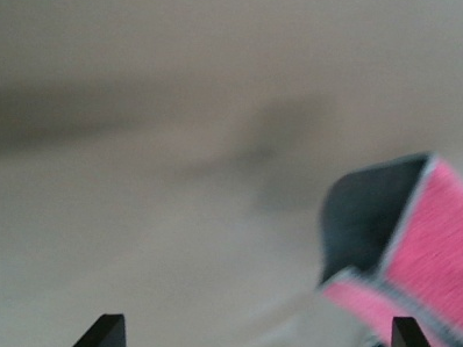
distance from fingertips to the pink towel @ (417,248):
16.1 cm
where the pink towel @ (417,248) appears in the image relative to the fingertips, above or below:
above
